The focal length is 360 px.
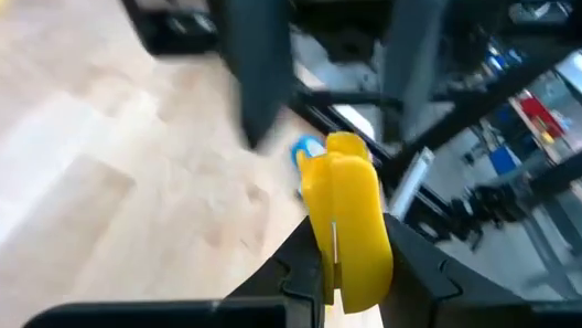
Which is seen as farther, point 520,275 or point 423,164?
point 520,275

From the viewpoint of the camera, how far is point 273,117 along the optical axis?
0.291ft

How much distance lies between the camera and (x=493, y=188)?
0.740m

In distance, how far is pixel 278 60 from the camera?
100mm

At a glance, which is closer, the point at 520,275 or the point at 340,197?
the point at 340,197

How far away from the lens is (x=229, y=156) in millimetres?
426

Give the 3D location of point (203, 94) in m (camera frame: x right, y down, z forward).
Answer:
(-0.110, -0.088, 0.459)

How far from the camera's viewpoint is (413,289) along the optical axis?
0.064 meters

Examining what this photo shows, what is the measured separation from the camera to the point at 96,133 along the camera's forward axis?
1.067 feet

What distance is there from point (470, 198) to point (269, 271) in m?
0.808

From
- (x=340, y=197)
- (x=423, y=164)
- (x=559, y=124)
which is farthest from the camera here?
(x=559, y=124)

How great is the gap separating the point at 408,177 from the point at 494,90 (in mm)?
197

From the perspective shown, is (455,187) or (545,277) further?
(455,187)

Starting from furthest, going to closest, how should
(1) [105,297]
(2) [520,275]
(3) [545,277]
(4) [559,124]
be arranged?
(4) [559,124], (2) [520,275], (3) [545,277], (1) [105,297]

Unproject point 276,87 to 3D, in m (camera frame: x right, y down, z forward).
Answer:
(-0.004, -0.020, 0.095)

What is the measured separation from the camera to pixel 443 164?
3688 mm

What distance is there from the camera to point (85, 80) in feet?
1.150

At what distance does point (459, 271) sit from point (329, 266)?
0.027 m

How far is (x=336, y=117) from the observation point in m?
0.649

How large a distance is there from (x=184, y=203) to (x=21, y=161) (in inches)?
5.01

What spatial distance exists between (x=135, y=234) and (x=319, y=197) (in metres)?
0.259

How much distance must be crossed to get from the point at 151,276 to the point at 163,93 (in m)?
0.213

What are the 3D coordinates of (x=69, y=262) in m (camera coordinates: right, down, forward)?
(-0.151, 0.067, 0.253)
